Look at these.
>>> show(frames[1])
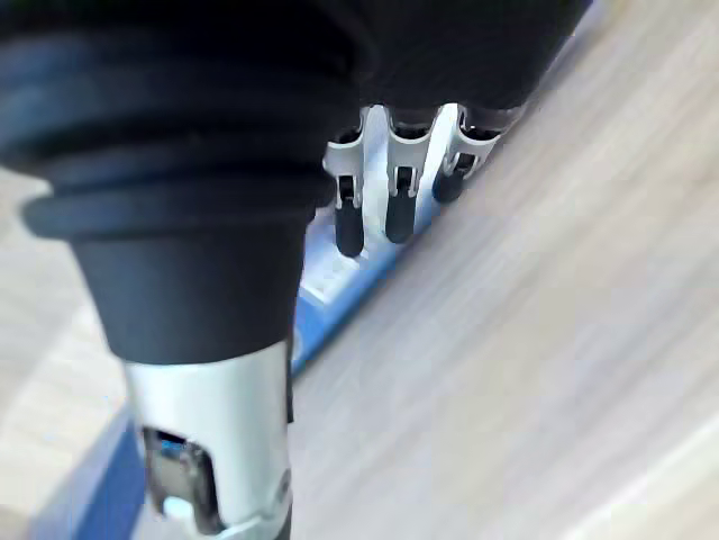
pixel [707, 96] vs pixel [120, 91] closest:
pixel [120, 91]
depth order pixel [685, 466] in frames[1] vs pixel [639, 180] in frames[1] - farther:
pixel [639, 180] in frames[1]
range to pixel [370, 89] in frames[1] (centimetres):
7.7
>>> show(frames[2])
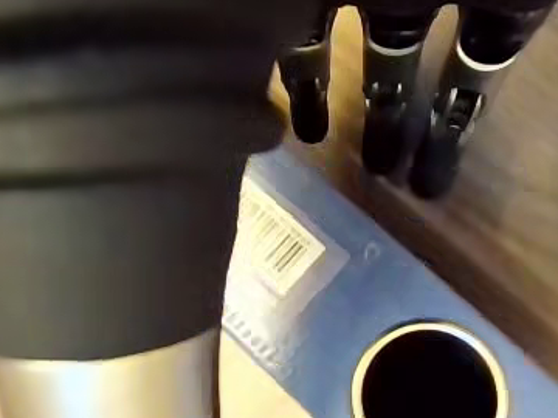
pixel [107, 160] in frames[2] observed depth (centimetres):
4.8
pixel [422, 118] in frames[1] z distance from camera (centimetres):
11.2
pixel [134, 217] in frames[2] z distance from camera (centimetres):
5.1
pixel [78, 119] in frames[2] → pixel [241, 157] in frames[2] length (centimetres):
1.7
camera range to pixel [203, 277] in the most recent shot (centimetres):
5.7
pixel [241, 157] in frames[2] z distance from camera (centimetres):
5.6
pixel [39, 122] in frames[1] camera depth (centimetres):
4.0
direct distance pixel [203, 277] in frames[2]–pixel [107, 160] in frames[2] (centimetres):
1.8
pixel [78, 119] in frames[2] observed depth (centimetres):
4.7
